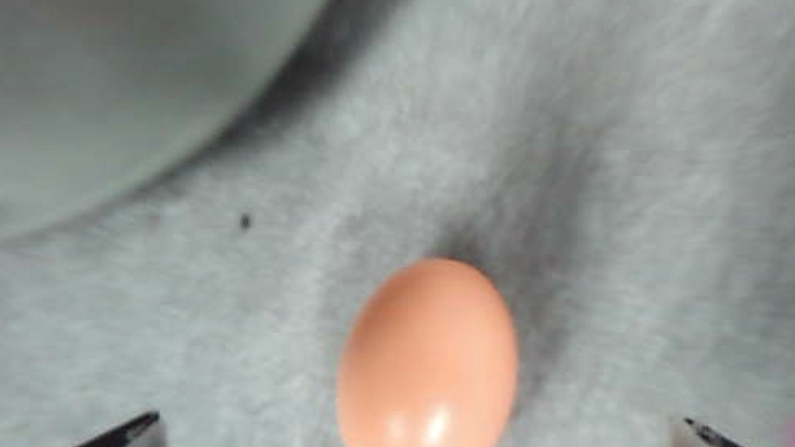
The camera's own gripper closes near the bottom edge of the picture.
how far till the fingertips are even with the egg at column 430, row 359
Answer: Roughly 35 mm.
